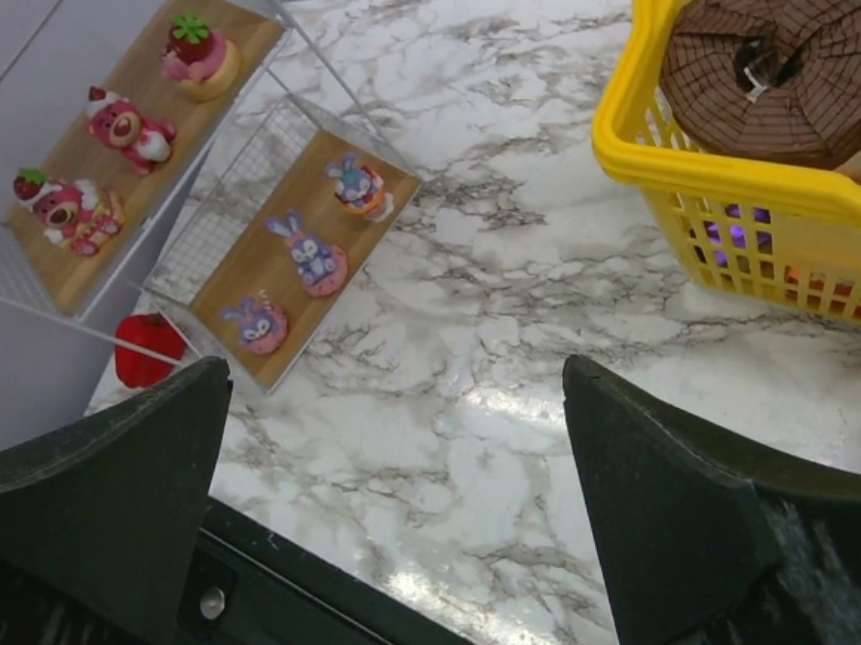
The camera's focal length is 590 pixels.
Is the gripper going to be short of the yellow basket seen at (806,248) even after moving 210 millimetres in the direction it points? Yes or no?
No
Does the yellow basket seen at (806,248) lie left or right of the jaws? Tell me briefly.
To reach the yellow basket seen at (806,248), the hand has to go right.
